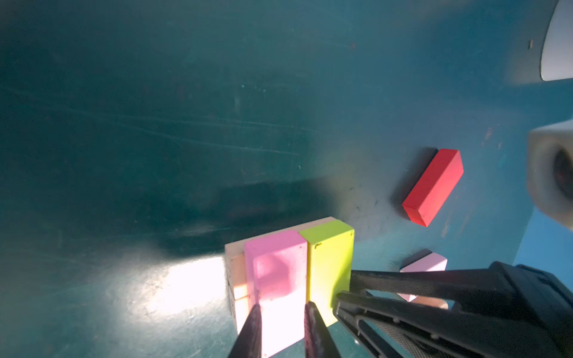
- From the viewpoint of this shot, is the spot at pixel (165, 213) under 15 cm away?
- yes
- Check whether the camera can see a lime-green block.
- yes
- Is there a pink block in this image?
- yes
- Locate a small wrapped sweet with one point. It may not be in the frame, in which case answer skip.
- skip
